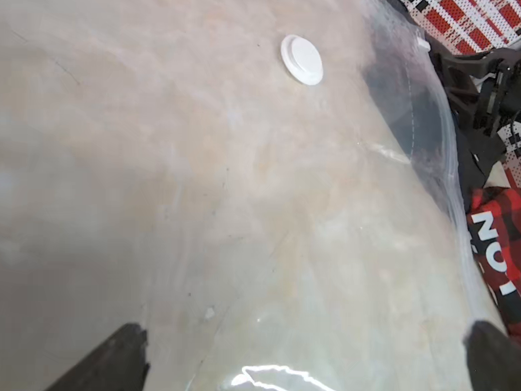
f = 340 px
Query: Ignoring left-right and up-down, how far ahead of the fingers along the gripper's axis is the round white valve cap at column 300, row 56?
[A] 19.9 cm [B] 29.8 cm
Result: B
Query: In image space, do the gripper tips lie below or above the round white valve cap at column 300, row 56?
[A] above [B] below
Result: B
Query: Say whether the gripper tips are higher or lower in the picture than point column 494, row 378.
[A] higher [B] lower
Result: A
